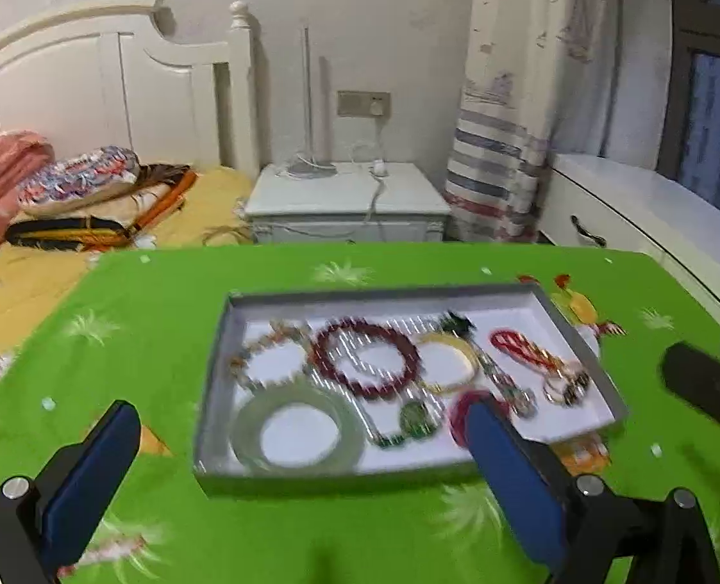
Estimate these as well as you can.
What is the distance between the point at (513,413) and the point at (160,562), measured point to point (inches)? Number only.
10.0
At which pixel can you see a green cloth, and how far away, in inches?
(305,545), 7.3 inches
Could you work out the distance between the point at (189,369) and the point at (168,355) (inches)? Number only.
1.1
